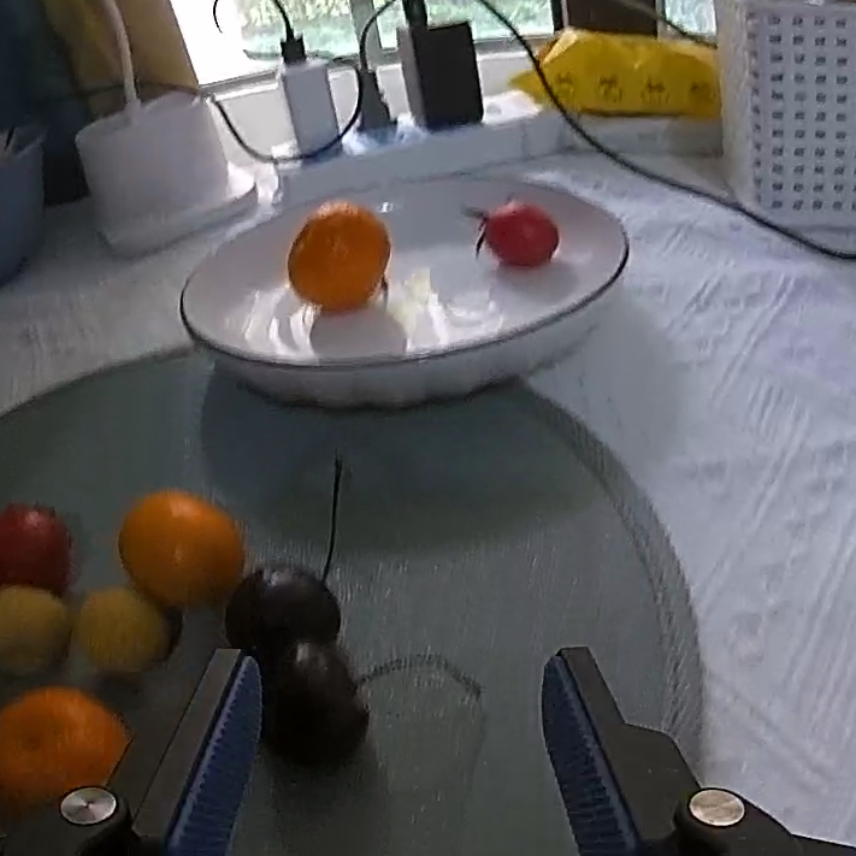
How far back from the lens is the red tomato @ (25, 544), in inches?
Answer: Approx. 7.9 inches
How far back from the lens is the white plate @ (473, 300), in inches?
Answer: Approx. 11.5 inches
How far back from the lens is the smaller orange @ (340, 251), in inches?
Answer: Approx. 10.9 inches
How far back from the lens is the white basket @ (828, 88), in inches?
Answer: Approx. 10.2 inches
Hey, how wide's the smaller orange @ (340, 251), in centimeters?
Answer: Approx. 3.9 centimeters
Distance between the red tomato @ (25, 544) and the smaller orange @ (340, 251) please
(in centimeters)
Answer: Approx. 15.8 centimeters
